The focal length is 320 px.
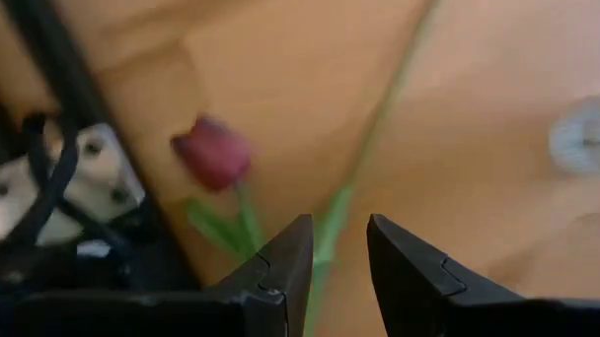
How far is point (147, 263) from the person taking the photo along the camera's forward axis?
17.5 centimetres

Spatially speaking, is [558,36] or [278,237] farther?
[558,36]

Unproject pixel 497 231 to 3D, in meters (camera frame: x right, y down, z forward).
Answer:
(0.149, 0.047, 0.238)

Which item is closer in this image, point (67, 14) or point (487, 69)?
point (67, 14)

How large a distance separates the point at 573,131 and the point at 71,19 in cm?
34.9

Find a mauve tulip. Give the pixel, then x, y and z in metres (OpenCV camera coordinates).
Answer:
(212, 153), at (-0.055, -0.009, 0.200)

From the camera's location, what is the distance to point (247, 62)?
203mm

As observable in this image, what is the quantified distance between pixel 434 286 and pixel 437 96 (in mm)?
188

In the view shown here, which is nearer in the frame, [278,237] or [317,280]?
[278,237]

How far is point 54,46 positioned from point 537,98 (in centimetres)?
31.3

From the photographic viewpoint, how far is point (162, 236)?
19.3 cm

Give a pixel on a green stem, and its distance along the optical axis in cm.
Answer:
(330, 221), 22.2 cm

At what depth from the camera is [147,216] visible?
18.7 cm

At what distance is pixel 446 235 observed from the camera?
0.233 meters

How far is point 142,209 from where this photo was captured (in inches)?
7.28

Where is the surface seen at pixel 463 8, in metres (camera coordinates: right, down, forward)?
(0.111, -0.109, 0.216)

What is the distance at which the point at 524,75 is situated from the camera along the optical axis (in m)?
0.226

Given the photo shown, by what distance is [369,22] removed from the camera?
209mm

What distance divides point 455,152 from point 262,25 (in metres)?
0.158
